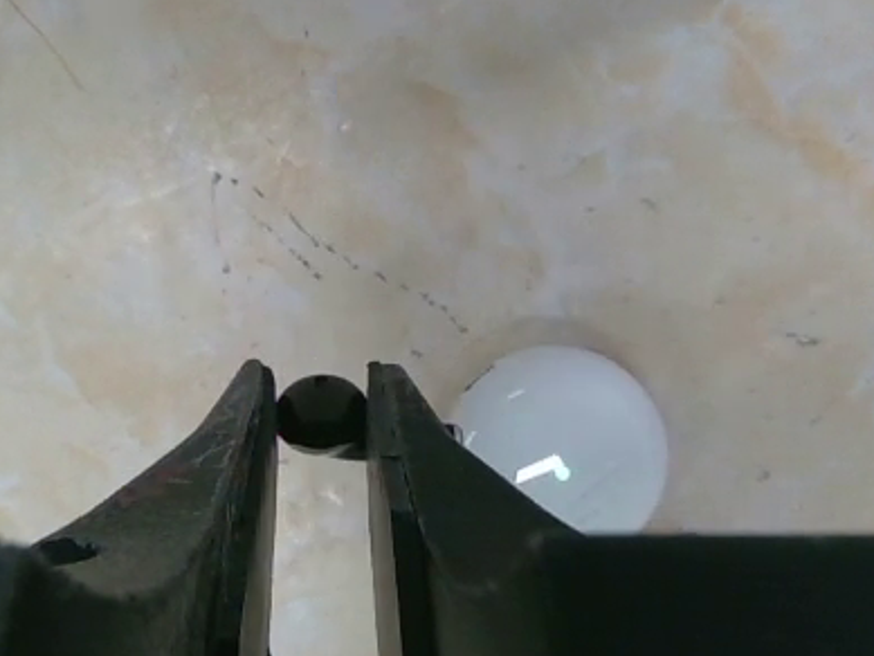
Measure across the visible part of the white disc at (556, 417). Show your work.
Physical size ≈ 4.6 cm
Opposite edges: (493, 367), (658, 498)
Apparent size = √((658 − 493)² + (498 − 367)²) = 211 px
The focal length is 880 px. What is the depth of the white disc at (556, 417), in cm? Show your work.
Depth = focal length × physical size / apparent size = 880 × 4.6 / 211 = 19.2 cm
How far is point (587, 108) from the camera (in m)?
0.197
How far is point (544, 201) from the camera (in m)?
0.200
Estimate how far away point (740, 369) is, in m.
0.204
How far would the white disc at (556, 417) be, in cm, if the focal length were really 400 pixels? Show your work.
Depth = focal length × physical size / apparent size = 400 × 4.6 / 211 = 8.7 cm
